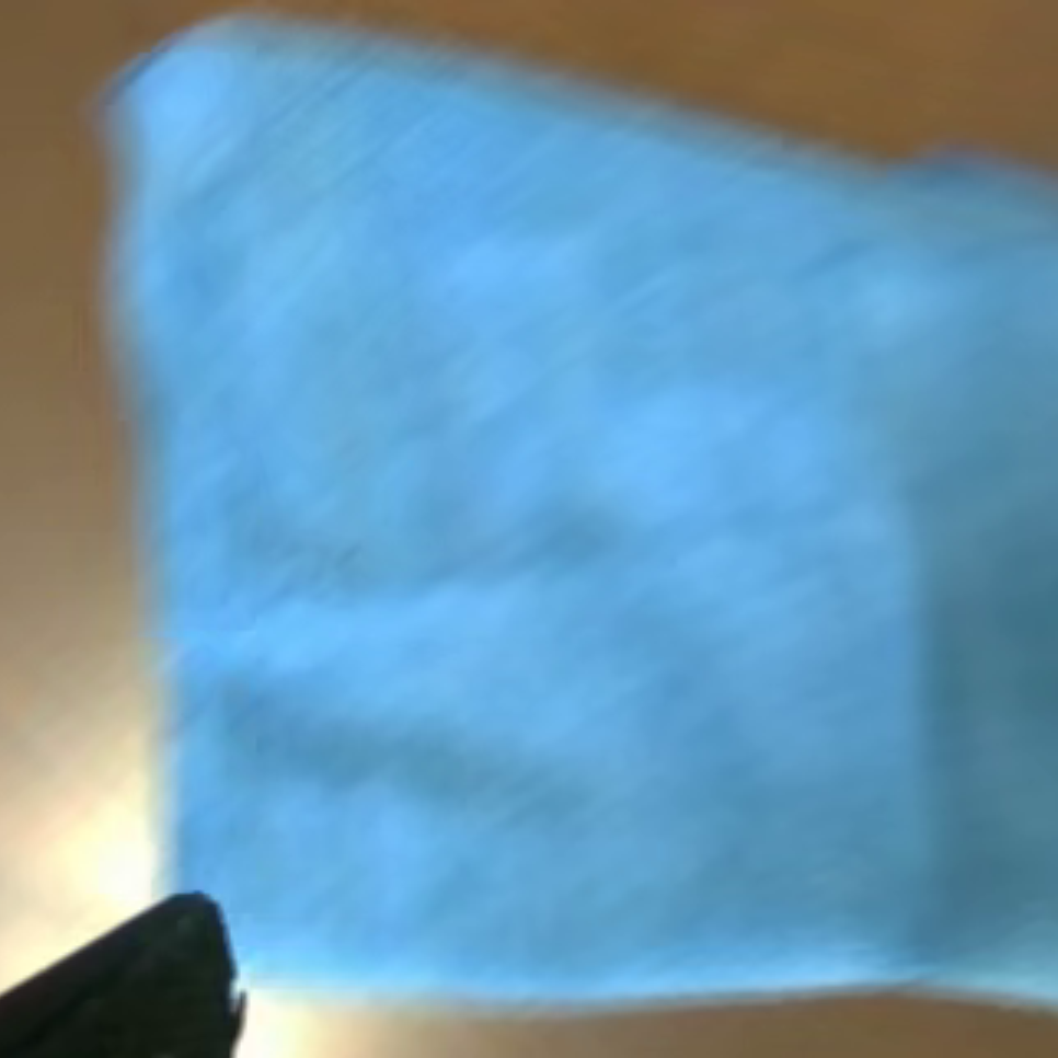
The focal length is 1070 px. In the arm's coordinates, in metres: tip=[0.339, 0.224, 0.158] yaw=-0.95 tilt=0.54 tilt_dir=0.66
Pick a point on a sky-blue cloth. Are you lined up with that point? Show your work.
Sky-blue cloth: at (790, 524)
Spot straight below the gripper: (685, 806)
Gap right in the picture ≈ 0.026 m
Gap up in the picture ≈ 0.070 m
Picture right, in the arm's axes = (cos(yaw), sin(yaw)) = (cos(-0.95), sin(-0.95)) = (0.582, -0.813)
Picture up, in the arm's axes = (-sin(yaw), cos(yaw)) = (0.813, 0.582)
Move = gap right · picture right + gap up · picture up = 0.026 · (0.582, -0.813) + 0.070 · (0.813, 0.582) = (0.072, 0.020) m
New position = tip + move = (0.339, 0.224) + (0.072, 0.020) = (0.411, 0.244) m
Length of the move = √(0.072² + 0.020²) = 0.075 m
Lined up (within 0.02 m)? 0.075 ≥ 0.02, so no
